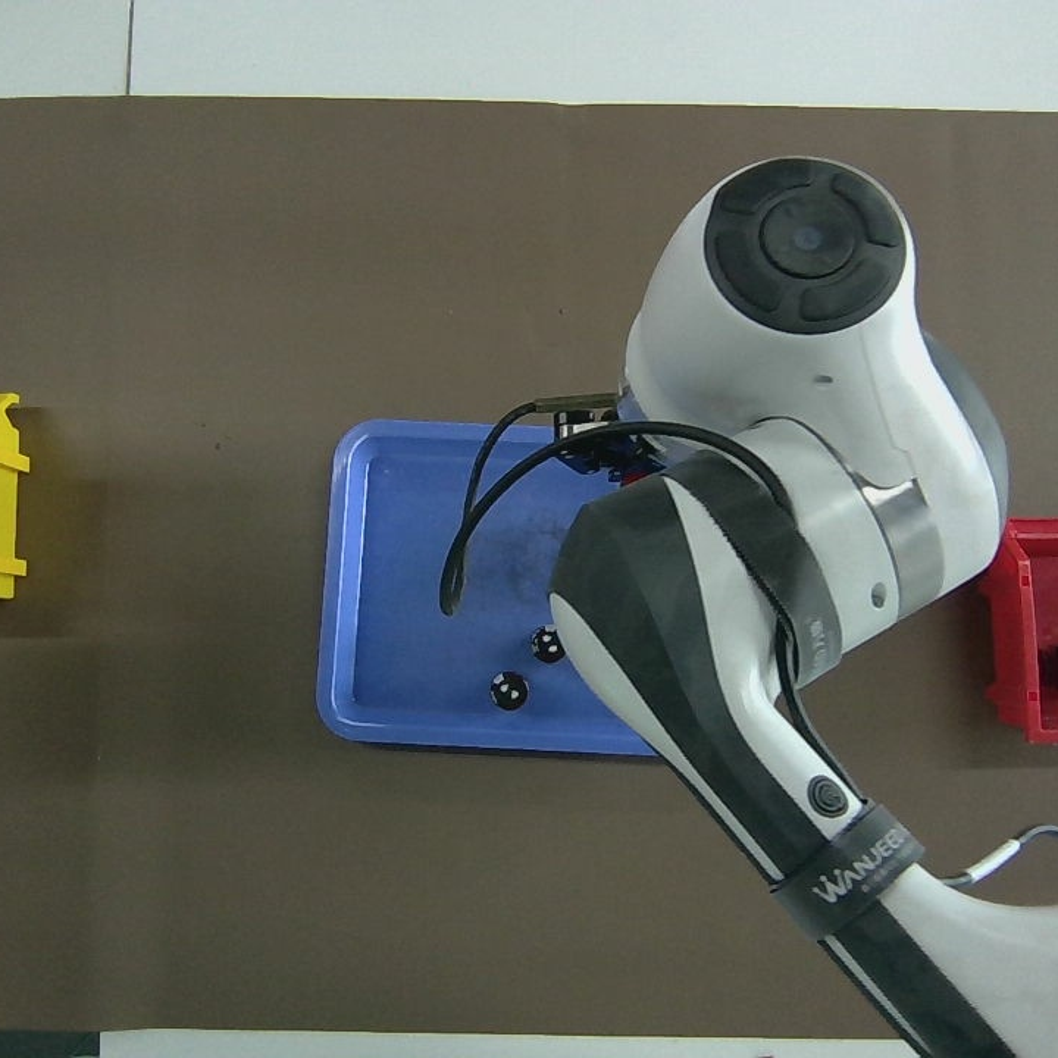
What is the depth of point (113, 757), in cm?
83.4
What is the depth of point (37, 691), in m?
0.840
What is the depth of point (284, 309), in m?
0.882
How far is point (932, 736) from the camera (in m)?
0.839
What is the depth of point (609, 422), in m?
0.586
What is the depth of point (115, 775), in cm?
83.2
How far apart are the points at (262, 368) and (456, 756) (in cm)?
37.3
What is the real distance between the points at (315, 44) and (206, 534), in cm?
45.3
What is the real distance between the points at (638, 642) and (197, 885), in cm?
61.7
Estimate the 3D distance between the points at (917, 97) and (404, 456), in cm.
55.9
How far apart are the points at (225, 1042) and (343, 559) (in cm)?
40.0
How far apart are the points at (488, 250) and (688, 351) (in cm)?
55.2
